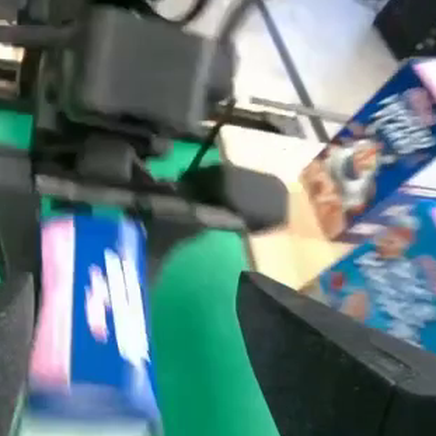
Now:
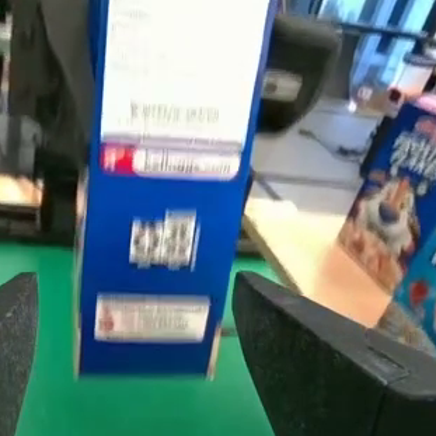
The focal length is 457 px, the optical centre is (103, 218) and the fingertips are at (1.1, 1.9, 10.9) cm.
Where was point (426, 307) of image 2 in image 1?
[337, 296]
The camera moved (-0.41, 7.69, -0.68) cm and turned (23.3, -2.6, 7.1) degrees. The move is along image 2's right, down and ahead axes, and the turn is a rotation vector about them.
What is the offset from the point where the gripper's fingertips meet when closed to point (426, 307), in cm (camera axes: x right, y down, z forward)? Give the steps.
Match in image 1: (337, 296)
Lens distortion: small
Corrected for the turn = (337, 296) rotated by (-23.3, 2.6, -7.1) degrees = (427, 480)
Parallax in y = 480 - 307 = 173 px
Pixels from centre = 480 - 218 = 262 px
Depth = (focal length * move down - pixels from centre * move ahead) / parallax = (457 * 7.69 - 262 * (-0.68)) / 173 = (3514.33 - (-178.16)) / 173 = 3692.49 / 173 = 21.3 cm
Right of the camera ~ 15.3 cm
Down from the camera ~ 4.2 cm
Offset = (right, down, depth) - fingertips = (15.3, 4.2, 21.3) - (1.1, 1.9, 10.9) = (14.2, 2.3, 10.4) cm
Between the fingers? no
